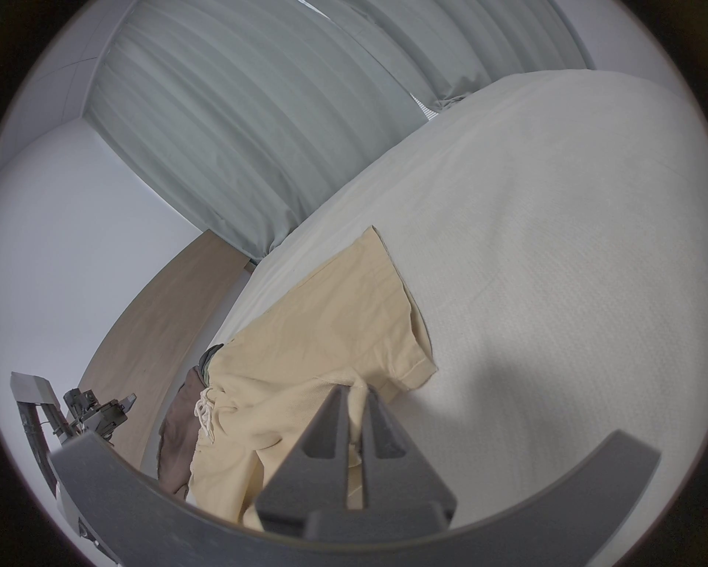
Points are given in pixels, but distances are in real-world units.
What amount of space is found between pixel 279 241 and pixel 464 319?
4.235 feet

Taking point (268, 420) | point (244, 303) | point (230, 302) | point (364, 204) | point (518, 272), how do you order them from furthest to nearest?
point (230, 302), point (244, 303), point (364, 204), point (268, 420), point (518, 272)

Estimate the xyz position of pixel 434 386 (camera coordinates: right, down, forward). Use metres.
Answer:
(0.046, 0.057, 0.095)

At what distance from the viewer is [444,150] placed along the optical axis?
31.5 centimetres

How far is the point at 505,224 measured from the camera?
0.392 ft

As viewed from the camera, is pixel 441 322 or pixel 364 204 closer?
pixel 441 322

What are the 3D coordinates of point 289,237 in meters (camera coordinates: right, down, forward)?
(-0.365, -0.266, 1.049)

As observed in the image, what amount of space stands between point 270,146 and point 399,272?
1108 mm

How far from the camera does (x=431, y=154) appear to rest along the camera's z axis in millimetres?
347

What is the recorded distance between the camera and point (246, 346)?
315 mm

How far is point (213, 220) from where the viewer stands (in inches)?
44.05

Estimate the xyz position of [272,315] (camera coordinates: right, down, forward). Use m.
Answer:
(-0.145, 0.056, 0.325)

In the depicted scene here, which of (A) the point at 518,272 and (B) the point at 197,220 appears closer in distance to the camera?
(A) the point at 518,272

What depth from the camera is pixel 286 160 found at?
90.9cm

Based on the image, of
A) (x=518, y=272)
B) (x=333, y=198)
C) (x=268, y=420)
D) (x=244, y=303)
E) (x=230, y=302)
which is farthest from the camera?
(x=230, y=302)

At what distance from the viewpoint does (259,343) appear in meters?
0.282

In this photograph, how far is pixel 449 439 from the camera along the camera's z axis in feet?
0.234

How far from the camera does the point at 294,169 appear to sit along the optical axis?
0.946 metres

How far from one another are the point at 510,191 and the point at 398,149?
0.702m

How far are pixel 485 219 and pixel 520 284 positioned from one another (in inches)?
2.97

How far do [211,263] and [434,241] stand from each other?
1.347m

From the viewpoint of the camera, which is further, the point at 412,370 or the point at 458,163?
the point at 458,163

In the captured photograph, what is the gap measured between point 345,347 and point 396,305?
51mm
